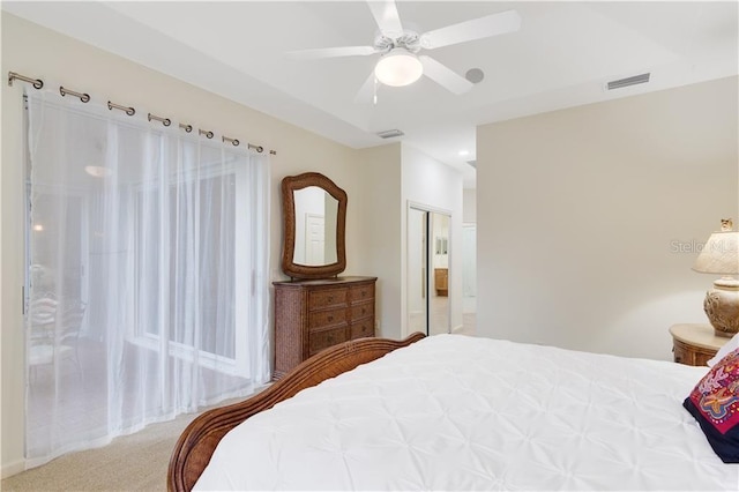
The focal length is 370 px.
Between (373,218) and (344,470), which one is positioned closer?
(344,470)

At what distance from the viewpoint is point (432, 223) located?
517cm

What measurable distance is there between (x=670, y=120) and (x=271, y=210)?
11.3ft

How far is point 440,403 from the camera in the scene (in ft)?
4.08

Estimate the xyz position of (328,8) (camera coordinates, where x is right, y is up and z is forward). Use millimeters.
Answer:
(-322, 1866, 2920)

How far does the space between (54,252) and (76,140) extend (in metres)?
0.70

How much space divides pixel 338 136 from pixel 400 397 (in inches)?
135

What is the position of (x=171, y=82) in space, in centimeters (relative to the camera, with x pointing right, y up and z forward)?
(-150, 123, 281)

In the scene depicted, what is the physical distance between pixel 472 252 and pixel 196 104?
20.1 feet

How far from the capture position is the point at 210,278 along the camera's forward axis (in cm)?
305

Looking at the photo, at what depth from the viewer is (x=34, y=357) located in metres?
2.10

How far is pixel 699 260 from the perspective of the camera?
238 centimetres

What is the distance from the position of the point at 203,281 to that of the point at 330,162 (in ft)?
6.62

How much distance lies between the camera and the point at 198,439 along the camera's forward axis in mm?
1109

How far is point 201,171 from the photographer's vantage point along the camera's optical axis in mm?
2971

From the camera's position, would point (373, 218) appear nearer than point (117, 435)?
No

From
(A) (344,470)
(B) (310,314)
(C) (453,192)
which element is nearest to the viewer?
(A) (344,470)

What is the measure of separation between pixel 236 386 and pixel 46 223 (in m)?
1.85

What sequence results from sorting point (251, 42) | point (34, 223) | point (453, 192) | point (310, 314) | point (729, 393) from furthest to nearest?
point (453, 192), point (310, 314), point (251, 42), point (34, 223), point (729, 393)

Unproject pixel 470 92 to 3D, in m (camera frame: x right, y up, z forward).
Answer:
(0.90, 1.37, 3.33)

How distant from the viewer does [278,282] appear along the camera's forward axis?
353 cm

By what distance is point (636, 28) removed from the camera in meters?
2.62
